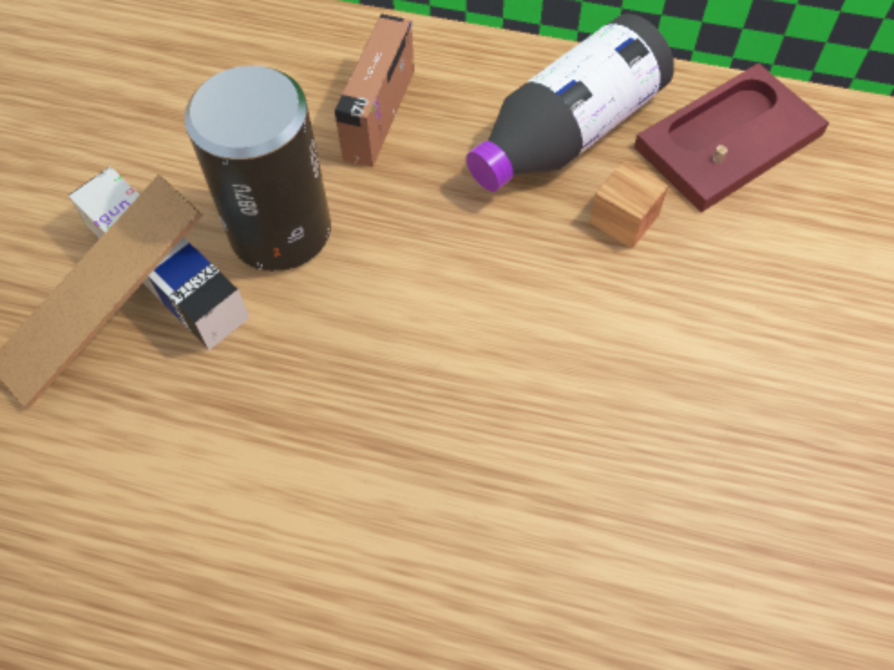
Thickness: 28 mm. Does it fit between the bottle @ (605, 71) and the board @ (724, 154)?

No

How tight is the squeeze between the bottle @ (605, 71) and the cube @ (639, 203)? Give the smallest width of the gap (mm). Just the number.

27

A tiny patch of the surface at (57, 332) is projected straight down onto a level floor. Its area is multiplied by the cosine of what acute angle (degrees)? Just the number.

20

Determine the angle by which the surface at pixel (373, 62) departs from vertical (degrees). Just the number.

90

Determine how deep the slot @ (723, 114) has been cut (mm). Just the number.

11

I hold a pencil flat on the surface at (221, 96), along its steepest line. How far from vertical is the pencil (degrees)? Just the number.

90

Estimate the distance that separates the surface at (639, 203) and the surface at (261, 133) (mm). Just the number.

234

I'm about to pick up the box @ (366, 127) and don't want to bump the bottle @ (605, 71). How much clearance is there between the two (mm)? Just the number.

64

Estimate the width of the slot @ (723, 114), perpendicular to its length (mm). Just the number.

30

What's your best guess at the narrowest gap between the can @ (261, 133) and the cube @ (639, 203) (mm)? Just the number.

167

